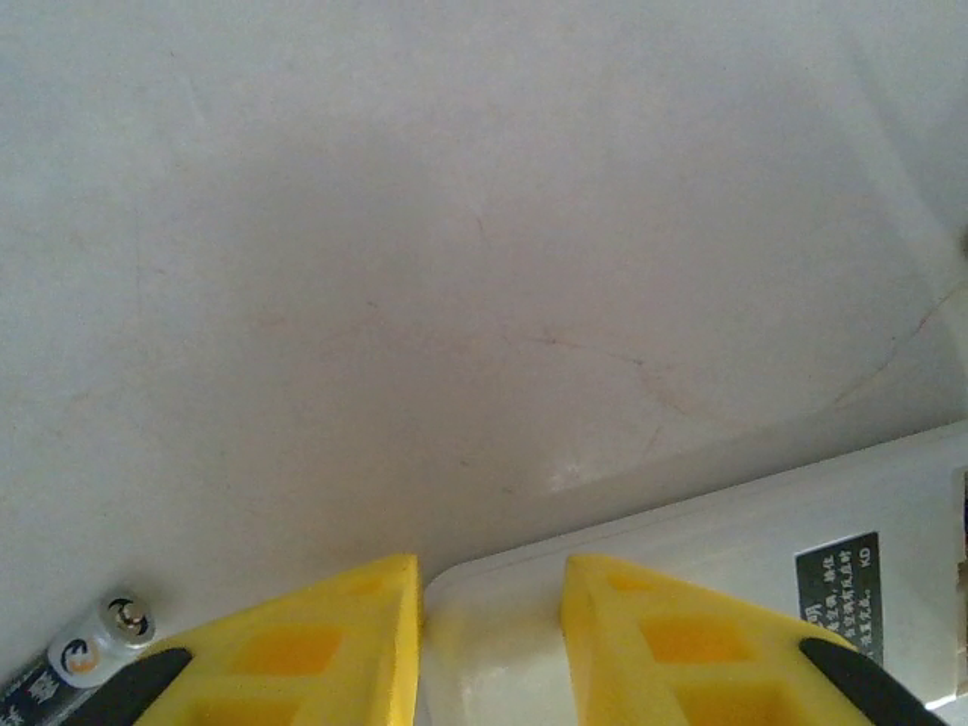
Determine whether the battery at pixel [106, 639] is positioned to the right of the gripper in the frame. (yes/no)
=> No.
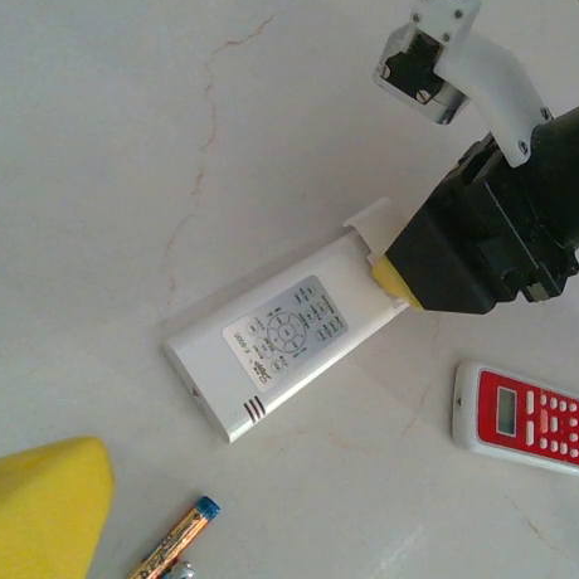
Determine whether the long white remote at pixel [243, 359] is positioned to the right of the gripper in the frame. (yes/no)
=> No.
